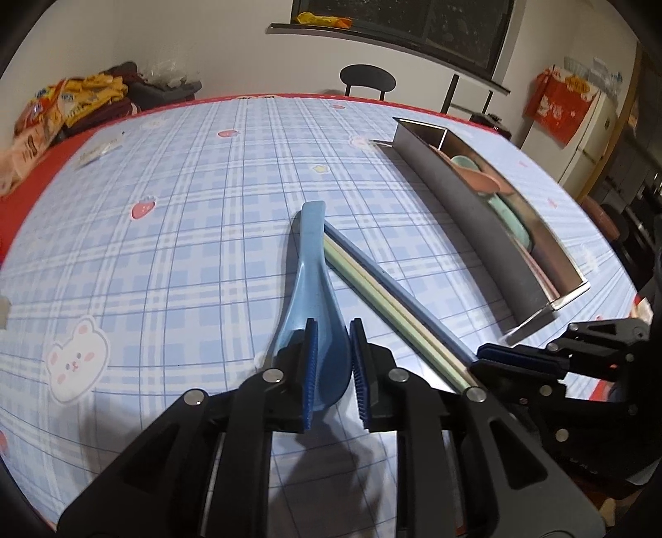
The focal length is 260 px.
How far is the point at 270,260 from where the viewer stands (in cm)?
16.0

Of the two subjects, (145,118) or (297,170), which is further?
(145,118)

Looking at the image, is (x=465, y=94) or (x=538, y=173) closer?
(x=538, y=173)

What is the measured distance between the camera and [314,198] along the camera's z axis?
0.208 meters

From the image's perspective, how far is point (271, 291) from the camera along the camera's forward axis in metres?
0.146

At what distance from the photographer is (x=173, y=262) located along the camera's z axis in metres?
0.147

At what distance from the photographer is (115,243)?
5.75 inches

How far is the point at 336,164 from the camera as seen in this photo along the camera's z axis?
251 mm

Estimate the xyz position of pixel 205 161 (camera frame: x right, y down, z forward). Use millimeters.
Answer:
(-132, -109, 228)

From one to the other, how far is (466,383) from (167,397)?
0.526 feet

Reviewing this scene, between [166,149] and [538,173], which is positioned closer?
[166,149]

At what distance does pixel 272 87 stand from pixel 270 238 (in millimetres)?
1153

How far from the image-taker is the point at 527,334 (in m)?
0.150

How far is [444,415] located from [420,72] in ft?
5.020

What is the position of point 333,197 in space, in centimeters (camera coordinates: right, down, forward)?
(0.2, -5.8, 21.1)

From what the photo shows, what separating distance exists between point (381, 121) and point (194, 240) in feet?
1.191

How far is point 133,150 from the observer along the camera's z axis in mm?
239

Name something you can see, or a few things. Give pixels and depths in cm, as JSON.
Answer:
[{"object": "blue spoon", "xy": [314, 289], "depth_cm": 14.5}, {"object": "black chair", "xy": [368, 78], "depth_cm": 87.4}]
